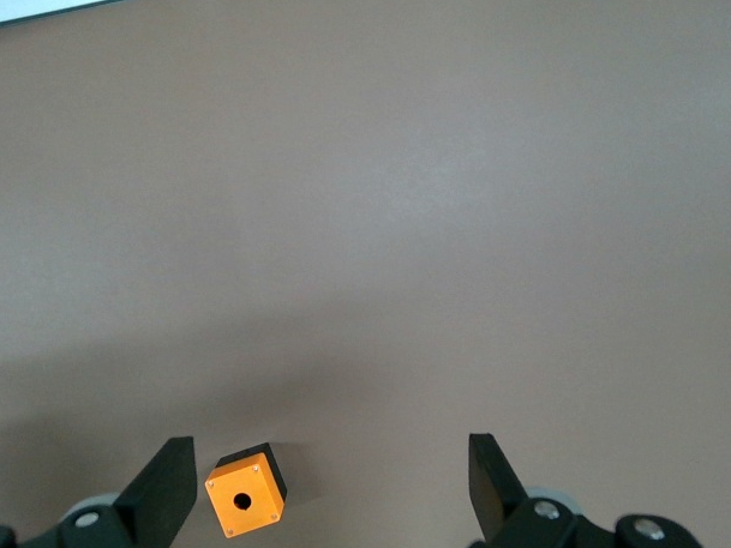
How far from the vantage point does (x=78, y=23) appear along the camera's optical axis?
22.46 inches

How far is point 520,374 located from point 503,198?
23.1 centimetres

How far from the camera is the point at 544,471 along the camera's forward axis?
2.036 feet

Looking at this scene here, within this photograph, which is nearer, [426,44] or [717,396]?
[426,44]

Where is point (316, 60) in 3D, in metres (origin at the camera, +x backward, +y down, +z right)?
(-0.576, -0.267, -0.061)

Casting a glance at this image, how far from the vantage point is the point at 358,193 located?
59.0cm

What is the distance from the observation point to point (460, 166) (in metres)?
0.588

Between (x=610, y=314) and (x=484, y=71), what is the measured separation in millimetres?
352

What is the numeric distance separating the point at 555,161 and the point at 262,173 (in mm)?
372

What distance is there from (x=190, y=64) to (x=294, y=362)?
15.78 inches

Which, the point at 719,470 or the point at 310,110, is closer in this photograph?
the point at 310,110

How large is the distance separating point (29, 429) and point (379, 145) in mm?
595

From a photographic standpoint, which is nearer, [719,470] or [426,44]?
[426,44]

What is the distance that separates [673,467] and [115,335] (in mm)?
762

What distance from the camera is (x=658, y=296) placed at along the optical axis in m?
0.602

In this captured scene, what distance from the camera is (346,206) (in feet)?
1.939

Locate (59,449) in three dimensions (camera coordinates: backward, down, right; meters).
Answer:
(-0.612, 0.234, -0.409)

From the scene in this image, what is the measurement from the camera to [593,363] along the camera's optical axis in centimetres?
60.9

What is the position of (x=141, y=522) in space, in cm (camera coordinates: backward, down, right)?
(-11.4, 6.2, -5.6)

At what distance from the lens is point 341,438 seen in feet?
2.019

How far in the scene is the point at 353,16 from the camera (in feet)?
1.875
